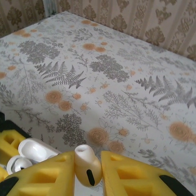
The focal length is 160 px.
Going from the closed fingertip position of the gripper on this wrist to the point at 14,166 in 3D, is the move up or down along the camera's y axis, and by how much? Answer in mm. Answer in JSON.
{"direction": "down", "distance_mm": 29}

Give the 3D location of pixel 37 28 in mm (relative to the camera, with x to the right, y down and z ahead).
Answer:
(-235, -269, 599)

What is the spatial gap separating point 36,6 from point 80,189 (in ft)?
2.451

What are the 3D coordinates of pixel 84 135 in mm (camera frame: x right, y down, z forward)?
(-28, 76, 323)

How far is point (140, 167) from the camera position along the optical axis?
0.071 m

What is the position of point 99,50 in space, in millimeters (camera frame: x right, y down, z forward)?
(2, -157, 523)

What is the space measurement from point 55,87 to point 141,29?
1.208 feet

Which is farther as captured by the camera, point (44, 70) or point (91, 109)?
point (44, 70)

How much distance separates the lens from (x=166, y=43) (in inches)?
21.23

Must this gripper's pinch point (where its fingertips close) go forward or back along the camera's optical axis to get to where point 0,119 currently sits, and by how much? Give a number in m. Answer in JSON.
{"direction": "forward", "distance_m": 0.070}

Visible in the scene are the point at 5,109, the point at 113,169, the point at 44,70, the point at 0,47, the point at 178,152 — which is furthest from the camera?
the point at 0,47

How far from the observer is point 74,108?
36.5 centimetres

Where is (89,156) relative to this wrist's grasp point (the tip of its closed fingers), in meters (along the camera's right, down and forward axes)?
(0.001, -0.004, -0.008)

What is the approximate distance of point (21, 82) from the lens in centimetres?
40.9

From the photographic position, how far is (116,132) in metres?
0.333

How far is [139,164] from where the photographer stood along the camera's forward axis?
74 mm

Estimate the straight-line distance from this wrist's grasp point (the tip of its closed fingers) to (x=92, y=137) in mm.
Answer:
232

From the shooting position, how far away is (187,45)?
50.6 centimetres

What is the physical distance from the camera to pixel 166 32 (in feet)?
1.699

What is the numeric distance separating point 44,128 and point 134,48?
1.273 feet

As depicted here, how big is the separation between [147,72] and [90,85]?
0.171 metres

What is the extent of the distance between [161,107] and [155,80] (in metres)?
0.090

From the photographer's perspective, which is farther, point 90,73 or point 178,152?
point 90,73

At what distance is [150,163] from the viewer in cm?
29.6

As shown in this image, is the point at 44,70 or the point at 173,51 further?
the point at 173,51

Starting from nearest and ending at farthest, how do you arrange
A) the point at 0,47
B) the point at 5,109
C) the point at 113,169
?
the point at 113,169 → the point at 5,109 → the point at 0,47

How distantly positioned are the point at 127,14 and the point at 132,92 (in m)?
0.317
